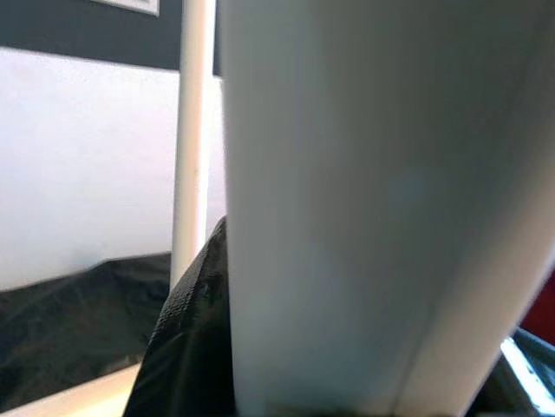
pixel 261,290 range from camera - 6 cm.
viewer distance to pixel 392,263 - 5 cm.
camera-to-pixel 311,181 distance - 5 cm.
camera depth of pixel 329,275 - 5 cm.
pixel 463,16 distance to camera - 4 cm.
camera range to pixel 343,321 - 6 cm.
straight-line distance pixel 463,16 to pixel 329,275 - 4 cm.
